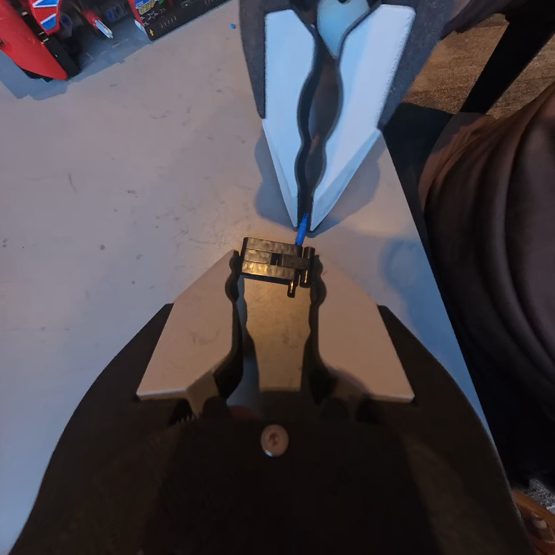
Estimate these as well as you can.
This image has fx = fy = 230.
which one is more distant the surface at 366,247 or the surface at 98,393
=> The surface at 366,247
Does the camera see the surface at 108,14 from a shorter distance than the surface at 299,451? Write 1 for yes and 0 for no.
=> 0
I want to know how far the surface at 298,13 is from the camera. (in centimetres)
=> ~10.5 cm
